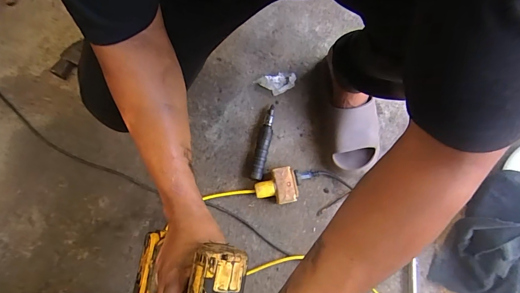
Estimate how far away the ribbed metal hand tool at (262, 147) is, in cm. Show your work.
Opposite edges: (272, 104), (254, 180)
Real size across the line of sight ≈ 17.4 cm
Size in pixels = √((272 − 254)² + (180 − 104)²) = 78 px
Focal length ≈ 330 px
Distance from the camera = focal length × real size / size in pixels = 330 × 17.4 / 78 = 73.6 cm
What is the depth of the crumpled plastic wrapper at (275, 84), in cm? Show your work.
Opposite edges: (253, 82), (294, 73)
Real size across the line of sight ≈ 9.8 cm
Size in pixels = √((294 − 253)² + (82 − 73)²) = 42 px
Distance from the camera = focal length × real size / size in pixels = 330 × 9.8 / 42 = 77.0 cm
